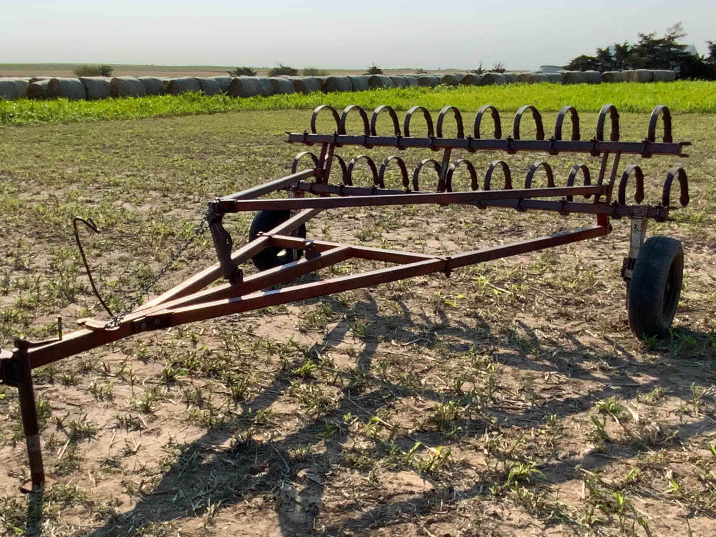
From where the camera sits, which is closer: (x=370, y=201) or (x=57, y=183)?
(x=370, y=201)

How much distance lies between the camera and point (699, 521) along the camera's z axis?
3.09 metres

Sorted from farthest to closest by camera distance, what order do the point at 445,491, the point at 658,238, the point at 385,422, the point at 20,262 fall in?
the point at 20,262 → the point at 658,238 → the point at 385,422 → the point at 445,491

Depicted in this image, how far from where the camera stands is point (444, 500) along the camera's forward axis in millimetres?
3236

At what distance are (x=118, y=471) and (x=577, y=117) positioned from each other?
3849 millimetres

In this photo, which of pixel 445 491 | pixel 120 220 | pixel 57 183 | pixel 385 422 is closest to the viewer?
pixel 445 491

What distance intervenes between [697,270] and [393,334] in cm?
313

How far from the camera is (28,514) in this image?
9.96 ft

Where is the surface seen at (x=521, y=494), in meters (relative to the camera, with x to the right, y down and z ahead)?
(0.66, 0.91, 3.25)

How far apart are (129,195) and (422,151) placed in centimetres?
651

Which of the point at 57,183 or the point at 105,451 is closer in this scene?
the point at 105,451

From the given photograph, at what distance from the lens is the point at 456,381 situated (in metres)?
4.44

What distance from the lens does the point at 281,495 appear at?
328 centimetres

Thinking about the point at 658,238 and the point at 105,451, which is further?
the point at 658,238

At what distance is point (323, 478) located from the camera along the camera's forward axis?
3.42 meters

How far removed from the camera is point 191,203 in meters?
9.94

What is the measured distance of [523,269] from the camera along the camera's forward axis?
691 cm

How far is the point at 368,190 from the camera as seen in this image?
5956mm

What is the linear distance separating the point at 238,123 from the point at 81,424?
19144mm

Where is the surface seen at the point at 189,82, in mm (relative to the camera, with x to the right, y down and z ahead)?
(-6331, -6966, 30838)

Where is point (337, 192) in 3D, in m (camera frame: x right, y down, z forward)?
(-0.16, -0.56, 6.11)

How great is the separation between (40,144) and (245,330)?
12.9m

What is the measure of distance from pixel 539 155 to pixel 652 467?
12042 millimetres
